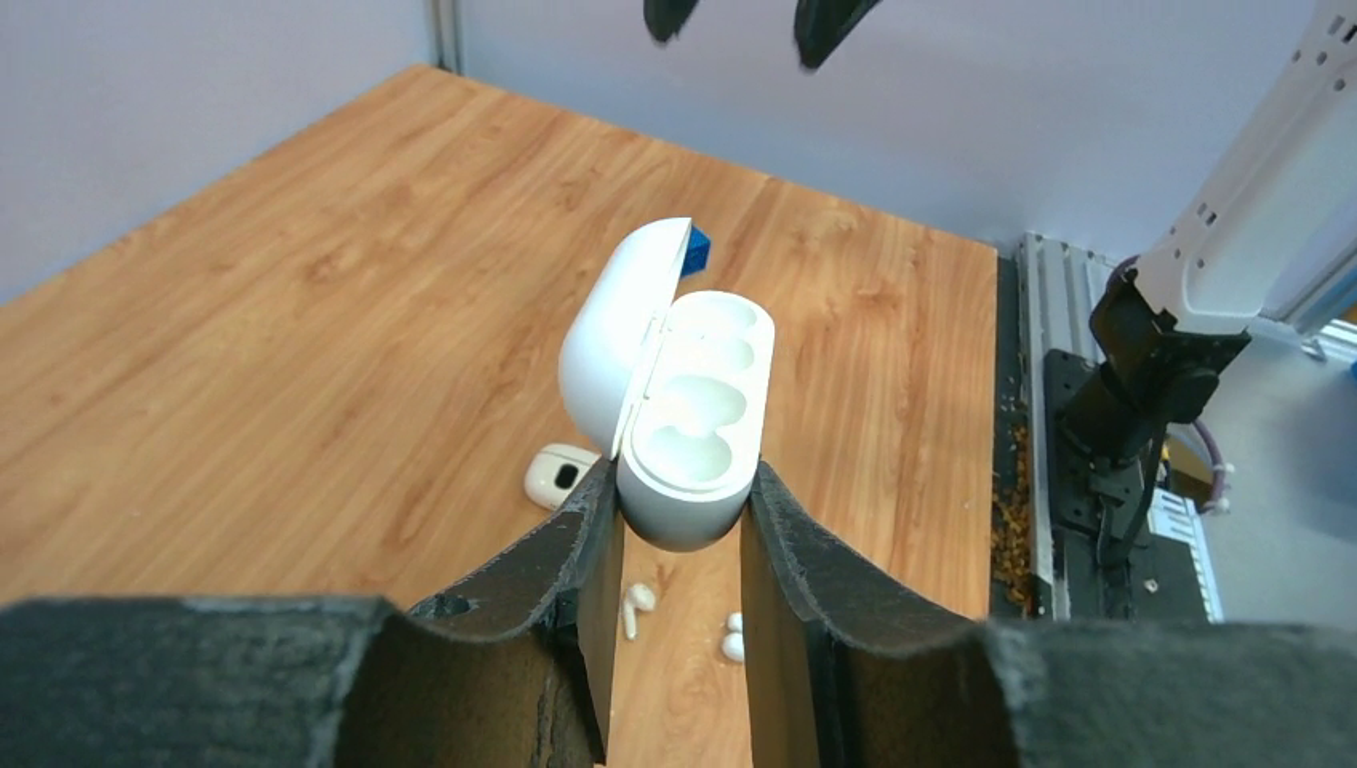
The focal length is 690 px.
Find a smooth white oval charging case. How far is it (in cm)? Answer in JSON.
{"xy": [666, 360], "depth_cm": 12.9}
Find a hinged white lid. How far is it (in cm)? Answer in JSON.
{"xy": [610, 344], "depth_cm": 11.7}
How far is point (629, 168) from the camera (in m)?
0.734
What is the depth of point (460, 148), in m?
0.708
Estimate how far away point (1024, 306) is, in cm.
69.4
